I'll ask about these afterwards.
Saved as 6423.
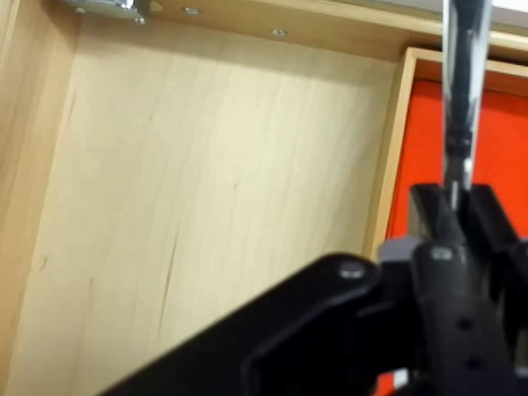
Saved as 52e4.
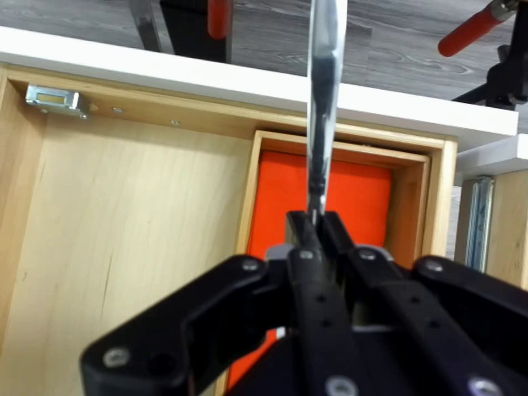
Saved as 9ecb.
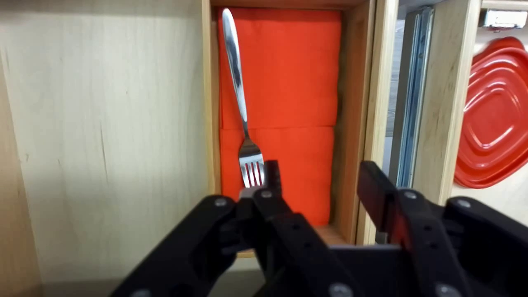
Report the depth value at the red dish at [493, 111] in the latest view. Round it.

About 37cm.

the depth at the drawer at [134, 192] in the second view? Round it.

About 39cm.

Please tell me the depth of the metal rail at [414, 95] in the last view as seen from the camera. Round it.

About 33cm.

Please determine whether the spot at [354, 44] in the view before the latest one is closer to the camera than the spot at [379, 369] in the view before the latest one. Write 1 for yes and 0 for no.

0

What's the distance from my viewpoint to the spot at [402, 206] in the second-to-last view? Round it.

About 38cm.

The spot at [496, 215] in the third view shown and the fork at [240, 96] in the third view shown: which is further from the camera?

The fork at [240, 96] in the third view shown.

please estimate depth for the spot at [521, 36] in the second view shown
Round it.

About 33cm.

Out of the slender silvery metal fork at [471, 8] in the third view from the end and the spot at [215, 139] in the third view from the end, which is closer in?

The slender silvery metal fork at [471, 8] in the third view from the end.

